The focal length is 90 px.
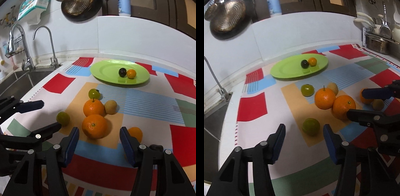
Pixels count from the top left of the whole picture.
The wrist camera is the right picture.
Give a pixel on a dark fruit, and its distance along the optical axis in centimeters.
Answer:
(304, 63), 29.5 centimeters

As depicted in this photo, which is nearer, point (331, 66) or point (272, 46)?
point (331, 66)

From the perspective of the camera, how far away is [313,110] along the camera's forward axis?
0.581 ft

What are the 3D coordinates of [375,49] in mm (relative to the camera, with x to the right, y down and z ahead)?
(502, -347, 418)

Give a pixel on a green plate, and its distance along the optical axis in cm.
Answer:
(290, 70), 32.2 cm

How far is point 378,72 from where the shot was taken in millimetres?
236

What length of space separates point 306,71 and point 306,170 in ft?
0.89

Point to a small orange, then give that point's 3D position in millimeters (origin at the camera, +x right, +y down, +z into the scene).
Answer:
(312,61), at (36, -125, 298)

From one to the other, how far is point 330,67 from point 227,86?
1.617ft

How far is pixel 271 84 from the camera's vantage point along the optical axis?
28.6cm

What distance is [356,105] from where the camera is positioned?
163 mm

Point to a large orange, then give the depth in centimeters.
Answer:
(343, 106), 13.1 centimeters

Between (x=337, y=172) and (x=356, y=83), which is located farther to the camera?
(x=356, y=83)

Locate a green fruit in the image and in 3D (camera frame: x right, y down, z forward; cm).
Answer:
(311, 126), at (1.3, 4.1, 12.7)

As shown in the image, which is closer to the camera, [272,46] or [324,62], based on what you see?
[324,62]

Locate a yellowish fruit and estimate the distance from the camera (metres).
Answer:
(378, 104), 0.129 metres

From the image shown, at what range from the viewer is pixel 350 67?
0.28 m

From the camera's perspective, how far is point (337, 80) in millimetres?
237

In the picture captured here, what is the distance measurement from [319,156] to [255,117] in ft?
0.51

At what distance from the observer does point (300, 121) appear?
163mm

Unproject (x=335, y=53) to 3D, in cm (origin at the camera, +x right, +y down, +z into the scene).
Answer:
(16.9, -22.7, 40.9)

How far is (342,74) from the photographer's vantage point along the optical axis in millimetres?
256

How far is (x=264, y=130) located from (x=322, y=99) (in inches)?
4.83
